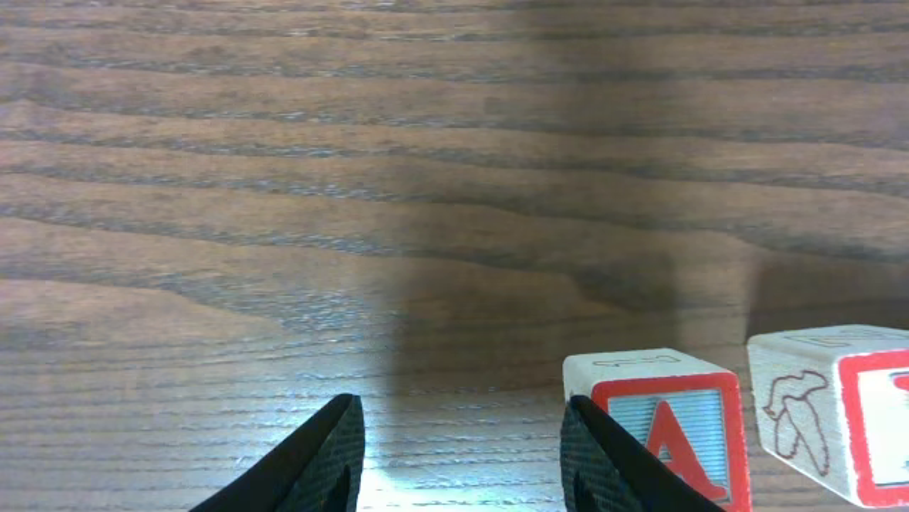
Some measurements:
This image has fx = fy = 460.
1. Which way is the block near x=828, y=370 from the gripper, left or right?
Right
